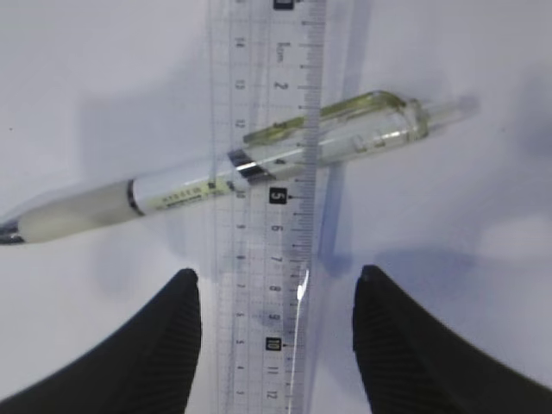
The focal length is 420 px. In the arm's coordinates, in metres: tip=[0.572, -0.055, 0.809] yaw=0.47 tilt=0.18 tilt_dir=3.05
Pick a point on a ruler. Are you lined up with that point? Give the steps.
Ruler: pixel (265, 43)
Spot straight below the gripper: (277, 266)
Gap right in the image ≈ -0.003 m
Gap up in the image ≈ 0.064 m
Image right, in the arm's axes = (cos(yaw), sin(yaw)) = (cos(0.47), sin(0.47)) = (0.892, 0.453)
Image up, in the arm's axes = (-sin(yaw), cos(yaw)) = (-0.453, 0.892)
Move = gap right · image right + gap up · image up = -0.003 · (0.892, 0.453) + 0.064 · (-0.453, 0.892) = (-0.032, 0.056) m
Target = tip + move = (0.572, -0.055) + (-0.032, 0.056) = (0.540, 0.001) m
Length of the move = √((-0.032)² + 0.056²) = 0.064 m
Lined up (within 0.02 m)? 0.064 ≥ 0.02, so no
